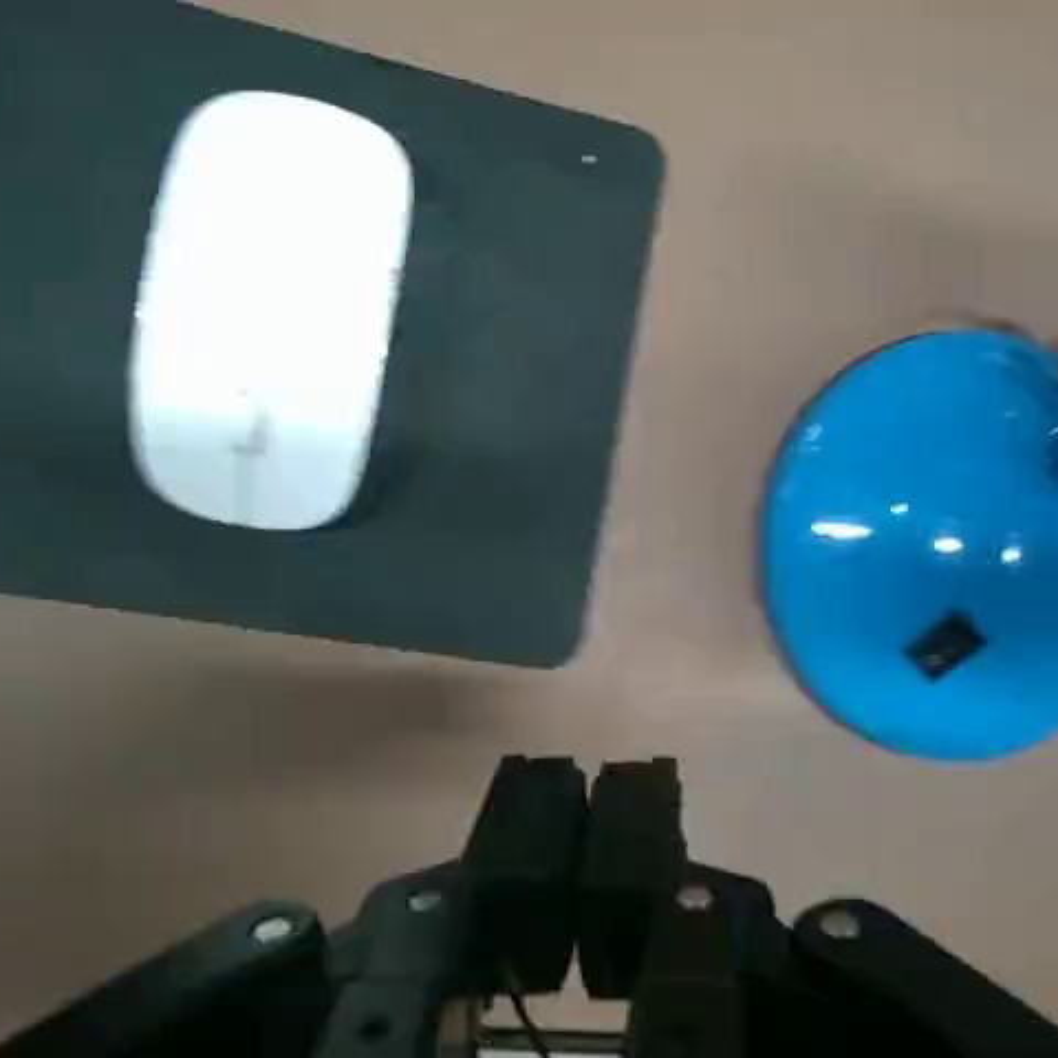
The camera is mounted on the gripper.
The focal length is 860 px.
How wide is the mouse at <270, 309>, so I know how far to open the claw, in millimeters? 62 mm
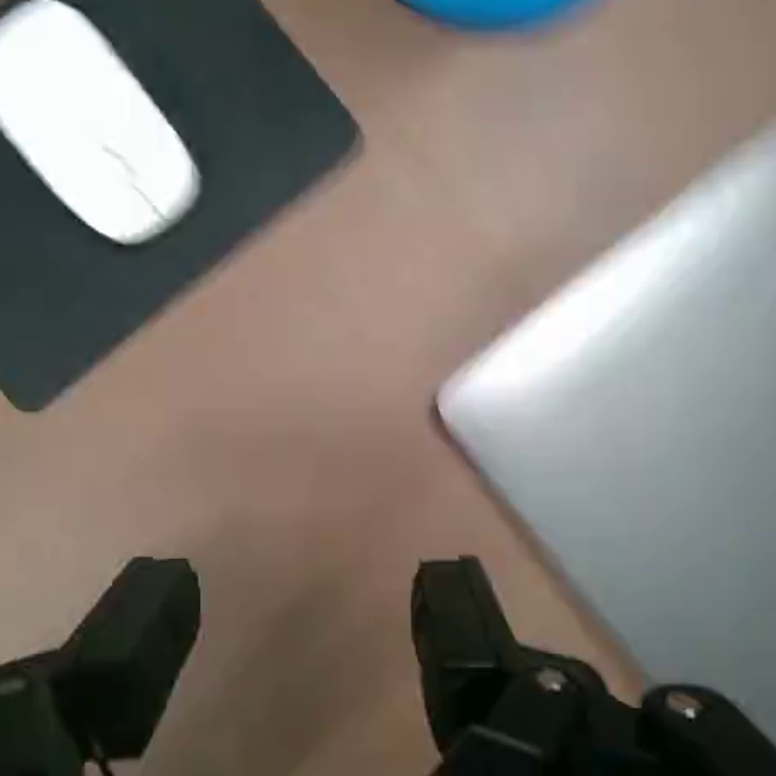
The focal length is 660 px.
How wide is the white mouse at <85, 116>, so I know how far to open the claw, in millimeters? 61 mm
